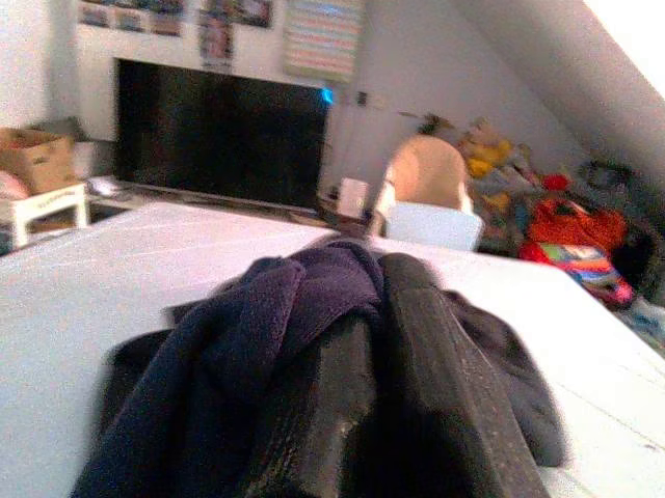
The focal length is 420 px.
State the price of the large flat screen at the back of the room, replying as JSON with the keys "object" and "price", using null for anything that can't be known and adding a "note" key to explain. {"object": "large flat screen", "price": null, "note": "The price can't be told from the photo."}
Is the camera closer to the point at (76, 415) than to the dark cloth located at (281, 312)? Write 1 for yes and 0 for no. 0
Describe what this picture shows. A dark gripper is at a bundle of dark cloth on a white surface, in a room with a sloped ceiling, a large black screen, a chair and a colorful pile of things in the background.
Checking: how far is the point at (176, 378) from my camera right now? about 7.2 cm
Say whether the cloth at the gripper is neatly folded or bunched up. Bunched up
